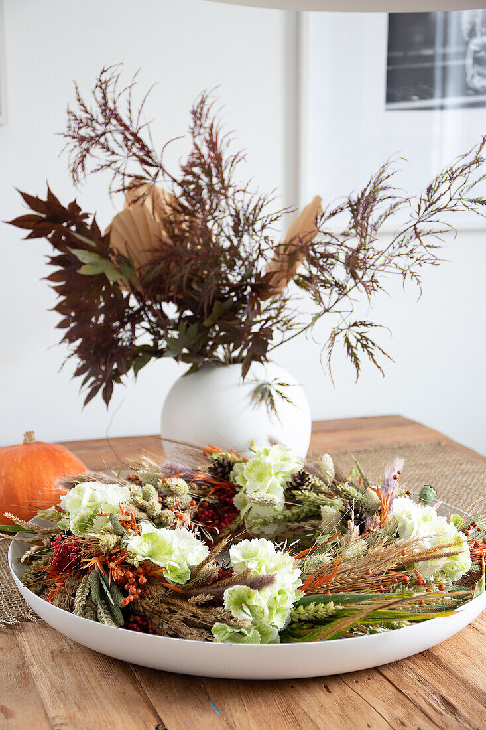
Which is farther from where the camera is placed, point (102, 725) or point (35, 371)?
point (35, 371)

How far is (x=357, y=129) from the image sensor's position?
1764 millimetres

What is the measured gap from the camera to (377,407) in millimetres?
1971

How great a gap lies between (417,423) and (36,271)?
3.18ft

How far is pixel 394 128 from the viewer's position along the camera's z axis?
1796mm

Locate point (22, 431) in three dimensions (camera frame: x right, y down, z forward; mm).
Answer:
(-549, 166, 1661)

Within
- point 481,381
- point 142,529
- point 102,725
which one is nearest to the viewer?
point 102,725

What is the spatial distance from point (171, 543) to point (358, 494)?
0.77ft

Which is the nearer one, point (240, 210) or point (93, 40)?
point (240, 210)

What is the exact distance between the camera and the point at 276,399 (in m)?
0.98

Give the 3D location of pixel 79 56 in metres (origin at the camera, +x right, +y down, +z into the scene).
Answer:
(-0.38, -0.71, 1.54)

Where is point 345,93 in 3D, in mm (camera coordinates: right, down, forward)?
(266, -708, 1738)

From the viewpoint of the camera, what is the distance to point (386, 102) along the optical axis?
5.83 feet

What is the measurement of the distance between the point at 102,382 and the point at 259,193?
0.93m

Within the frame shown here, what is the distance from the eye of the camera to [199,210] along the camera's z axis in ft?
2.95

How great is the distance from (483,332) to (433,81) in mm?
743

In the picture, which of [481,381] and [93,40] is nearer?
[93,40]

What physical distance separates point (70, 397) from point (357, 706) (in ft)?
4.27

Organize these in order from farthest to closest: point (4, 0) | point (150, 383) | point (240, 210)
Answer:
1. point (150, 383)
2. point (4, 0)
3. point (240, 210)

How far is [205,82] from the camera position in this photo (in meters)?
1.64

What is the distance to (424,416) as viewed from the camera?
203 centimetres

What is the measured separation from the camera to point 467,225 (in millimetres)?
1896

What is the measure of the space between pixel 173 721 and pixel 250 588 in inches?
4.5
